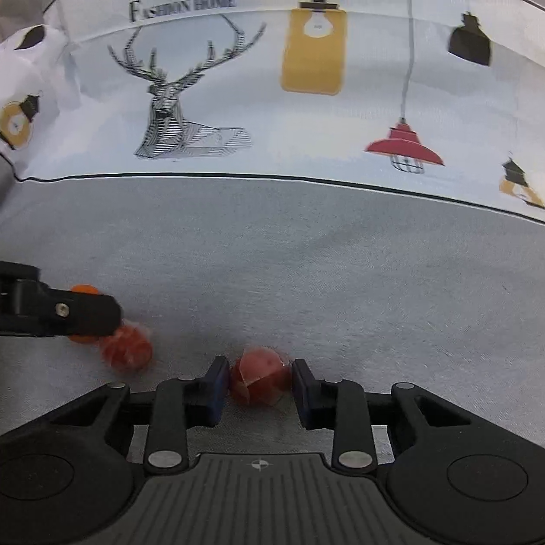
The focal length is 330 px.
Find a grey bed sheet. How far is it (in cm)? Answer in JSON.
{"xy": [488, 309], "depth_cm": 18.3}
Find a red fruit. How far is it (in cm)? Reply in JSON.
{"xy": [259, 377], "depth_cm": 14.4}
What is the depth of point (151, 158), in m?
0.297
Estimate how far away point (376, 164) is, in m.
0.270
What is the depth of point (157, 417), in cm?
7.7
